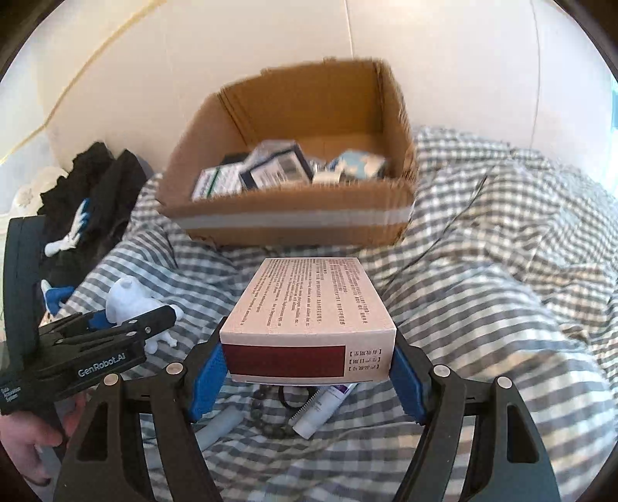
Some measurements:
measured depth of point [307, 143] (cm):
37.2
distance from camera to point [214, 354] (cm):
8.2
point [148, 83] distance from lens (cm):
34.6
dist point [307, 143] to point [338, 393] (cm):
36.9
